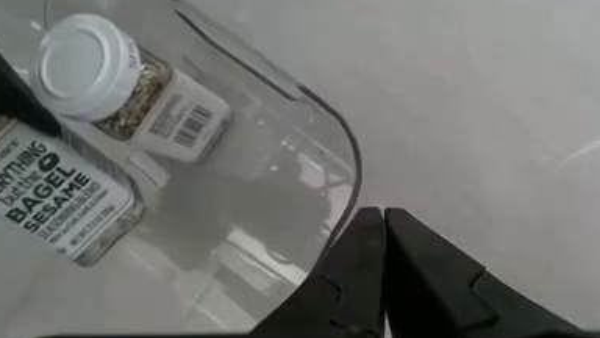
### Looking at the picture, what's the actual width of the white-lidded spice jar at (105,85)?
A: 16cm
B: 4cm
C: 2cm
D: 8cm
B

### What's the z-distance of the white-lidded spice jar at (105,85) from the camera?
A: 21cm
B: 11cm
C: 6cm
A

